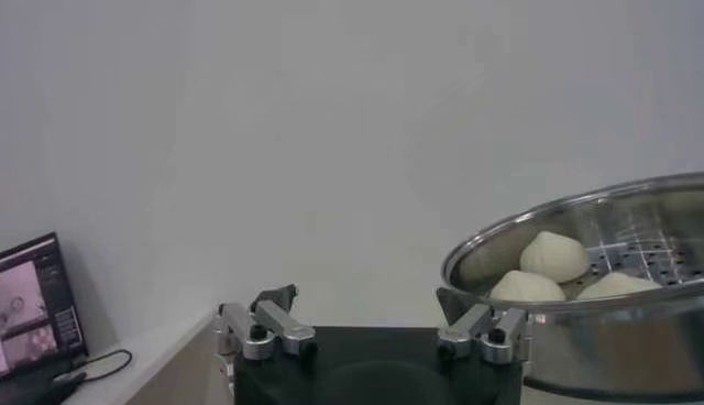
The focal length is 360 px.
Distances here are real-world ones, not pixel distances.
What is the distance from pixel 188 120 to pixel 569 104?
2.228ft

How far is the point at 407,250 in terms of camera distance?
672 mm

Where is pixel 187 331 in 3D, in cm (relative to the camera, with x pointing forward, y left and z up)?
(61.9, 28.6, -21.9)

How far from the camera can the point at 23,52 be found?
674 mm

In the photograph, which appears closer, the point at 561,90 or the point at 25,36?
the point at 561,90

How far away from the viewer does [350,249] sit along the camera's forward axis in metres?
0.680

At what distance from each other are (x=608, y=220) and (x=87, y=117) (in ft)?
2.873

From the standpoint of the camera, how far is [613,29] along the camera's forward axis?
0.592 metres

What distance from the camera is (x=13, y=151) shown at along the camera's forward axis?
0.693 meters

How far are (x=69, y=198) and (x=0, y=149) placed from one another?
16.1cm

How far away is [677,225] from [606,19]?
381mm

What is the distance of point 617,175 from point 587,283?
32.0 centimetres

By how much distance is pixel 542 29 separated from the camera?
603 millimetres

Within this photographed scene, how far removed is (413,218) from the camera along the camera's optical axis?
0.664 meters

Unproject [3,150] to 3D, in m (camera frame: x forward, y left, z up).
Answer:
(0.693, 0.676, 0.104)

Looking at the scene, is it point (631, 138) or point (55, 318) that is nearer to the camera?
point (631, 138)

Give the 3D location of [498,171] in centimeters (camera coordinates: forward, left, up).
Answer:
(63.9, -25.7, 5.8)

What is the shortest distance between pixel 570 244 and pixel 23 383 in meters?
0.897

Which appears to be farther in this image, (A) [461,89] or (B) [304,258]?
(B) [304,258]

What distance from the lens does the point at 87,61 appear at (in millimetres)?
670

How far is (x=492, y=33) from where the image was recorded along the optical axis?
0.613 meters
